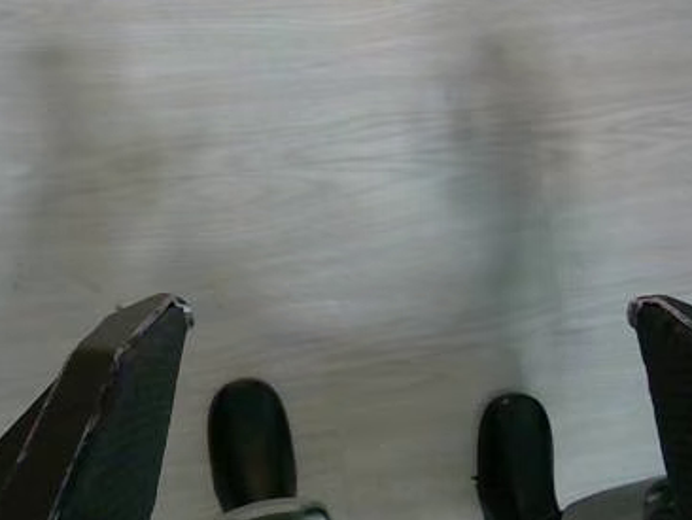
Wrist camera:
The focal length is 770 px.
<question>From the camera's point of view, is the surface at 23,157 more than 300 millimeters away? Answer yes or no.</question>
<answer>Yes</answer>
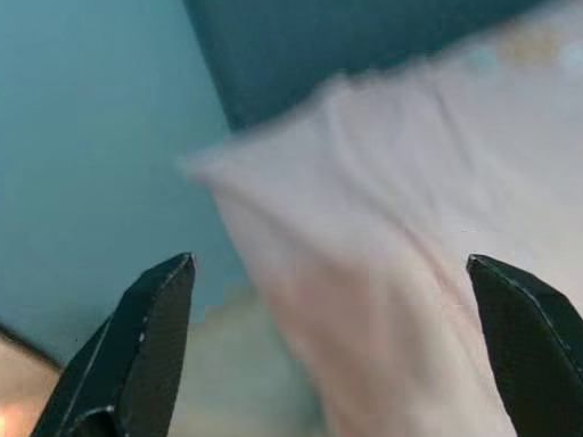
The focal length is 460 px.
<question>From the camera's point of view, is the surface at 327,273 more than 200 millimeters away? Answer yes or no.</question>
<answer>Yes</answer>
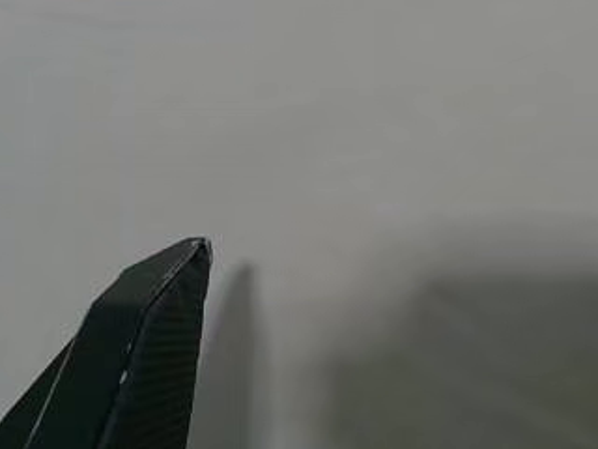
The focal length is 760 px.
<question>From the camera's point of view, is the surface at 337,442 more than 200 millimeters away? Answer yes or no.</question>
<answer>No</answer>
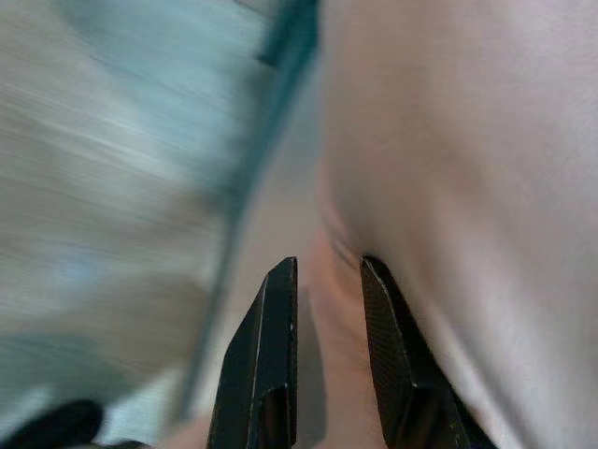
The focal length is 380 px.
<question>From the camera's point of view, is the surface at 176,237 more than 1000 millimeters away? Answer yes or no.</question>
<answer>No</answer>
